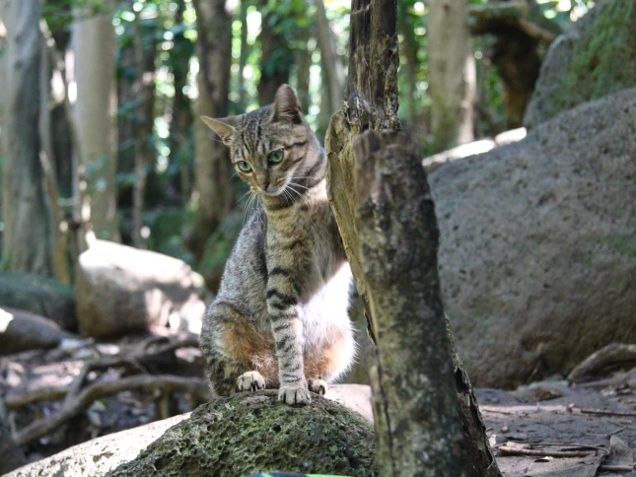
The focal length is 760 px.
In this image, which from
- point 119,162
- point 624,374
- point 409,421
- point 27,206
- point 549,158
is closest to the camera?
point 409,421

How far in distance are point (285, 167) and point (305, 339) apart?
893 mm

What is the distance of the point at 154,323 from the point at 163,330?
0.14m

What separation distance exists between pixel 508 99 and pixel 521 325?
5432 millimetres

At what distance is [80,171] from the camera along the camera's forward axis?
33.2 ft

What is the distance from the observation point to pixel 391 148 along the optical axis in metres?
1.90

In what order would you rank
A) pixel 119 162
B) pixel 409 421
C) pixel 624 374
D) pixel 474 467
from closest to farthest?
1. pixel 409 421
2. pixel 474 467
3. pixel 624 374
4. pixel 119 162

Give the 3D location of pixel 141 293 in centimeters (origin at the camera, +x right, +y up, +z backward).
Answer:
(-201, -62, -861)

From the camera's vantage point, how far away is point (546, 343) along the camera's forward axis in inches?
208

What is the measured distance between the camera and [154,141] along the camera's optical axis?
1683 cm

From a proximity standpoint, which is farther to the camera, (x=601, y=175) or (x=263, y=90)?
(x=263, y=90)

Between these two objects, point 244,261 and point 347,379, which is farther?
point 347,379

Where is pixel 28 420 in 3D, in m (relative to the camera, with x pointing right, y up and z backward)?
(-2.78, -1.74, -7.24)

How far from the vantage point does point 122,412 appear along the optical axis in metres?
7.61

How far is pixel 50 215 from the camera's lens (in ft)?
37.9

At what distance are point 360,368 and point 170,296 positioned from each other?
395 cm

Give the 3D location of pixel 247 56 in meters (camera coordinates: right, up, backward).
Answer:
(-1.59, 4.08, -16.89)

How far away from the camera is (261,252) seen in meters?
3.98

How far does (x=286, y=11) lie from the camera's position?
35.1 ft

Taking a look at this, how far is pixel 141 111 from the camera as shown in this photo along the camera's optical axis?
15013mm

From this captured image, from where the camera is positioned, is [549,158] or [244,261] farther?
[549,158]

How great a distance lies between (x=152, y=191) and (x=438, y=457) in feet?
59.7

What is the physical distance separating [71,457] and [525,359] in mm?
3054
